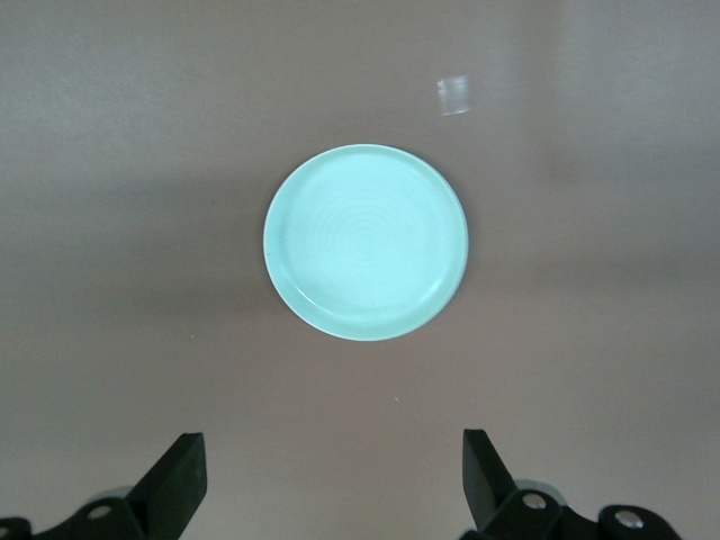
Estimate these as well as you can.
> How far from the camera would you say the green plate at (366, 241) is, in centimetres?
40.9 centimetres from the camera.
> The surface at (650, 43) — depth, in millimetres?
Approximately 353 millimetres.
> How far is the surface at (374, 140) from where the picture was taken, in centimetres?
The depth is 38.0 centimetres.
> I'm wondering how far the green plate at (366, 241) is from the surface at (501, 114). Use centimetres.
Straight line: 16.1 centimetres.
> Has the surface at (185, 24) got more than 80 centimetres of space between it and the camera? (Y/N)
N
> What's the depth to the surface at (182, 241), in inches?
It's roughly 16.2 inches from the lens.
